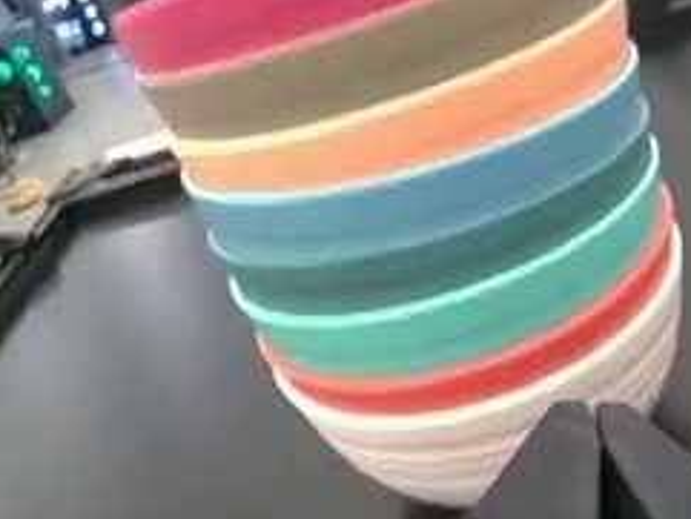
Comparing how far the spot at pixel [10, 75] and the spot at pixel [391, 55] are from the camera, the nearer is the spot at pixel [391, 55].
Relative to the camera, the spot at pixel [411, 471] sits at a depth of 286 mm.
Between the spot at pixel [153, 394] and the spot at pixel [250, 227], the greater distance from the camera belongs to the spot at pixel [153, 394].
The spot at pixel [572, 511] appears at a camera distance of 74 mm.
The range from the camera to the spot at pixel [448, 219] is 246 mm.
